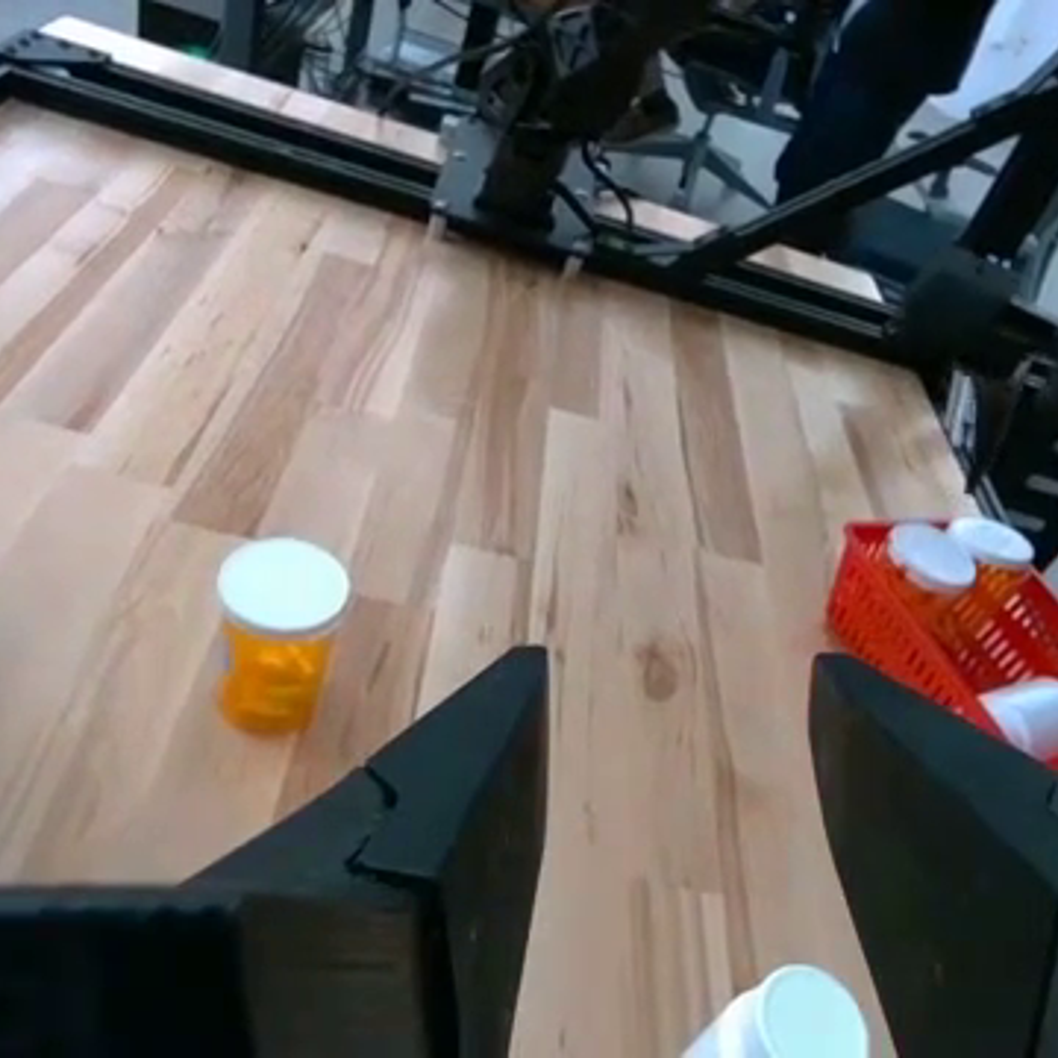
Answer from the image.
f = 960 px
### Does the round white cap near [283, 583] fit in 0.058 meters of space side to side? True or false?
true

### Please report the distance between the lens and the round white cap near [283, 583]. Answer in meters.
about 0.338 meters

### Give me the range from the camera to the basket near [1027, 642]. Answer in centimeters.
about 51.0 centimeters

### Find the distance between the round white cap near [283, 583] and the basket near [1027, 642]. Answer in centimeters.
about 38.4 centimeters

